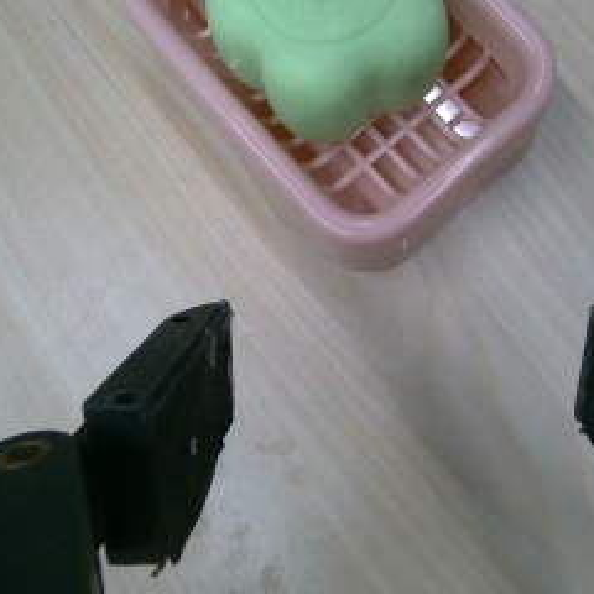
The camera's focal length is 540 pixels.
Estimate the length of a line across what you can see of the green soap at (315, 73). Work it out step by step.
Real size ≈ 5.7 cm
Edges: (233, 73), (441, 73)
Apparent size = 441 − 233 = 208 px
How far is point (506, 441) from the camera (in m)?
0.17
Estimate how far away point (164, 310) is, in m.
0.18
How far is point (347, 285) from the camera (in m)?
0.18
